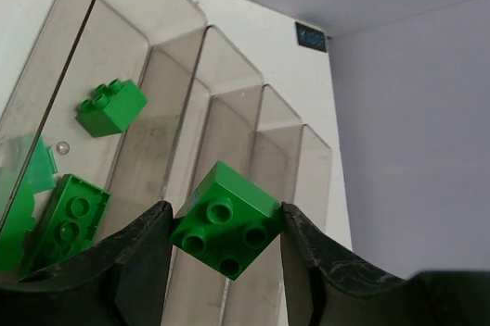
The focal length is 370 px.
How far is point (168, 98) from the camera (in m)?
0.251
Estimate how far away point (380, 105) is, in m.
0.624
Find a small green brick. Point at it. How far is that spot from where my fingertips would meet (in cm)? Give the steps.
Where the fingertips would meet: pixel (226, 211), depth ≈ 14.9 cm
Small green brick: pixel (229, 219), depth ≈ 12.5 cm
Ahead = object depth − fingertip depth = 12.5 − 14.9 = -2.4 cm
Right of the fingertips ≈ 0.2 cm
Down from the fingertips ≈ 0.0 cm
Total distance = √(ahead² + right² + down²) = √((-2.4)² + 0.2² + 0.0²) = 2.4 cm
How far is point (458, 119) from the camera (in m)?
0.561
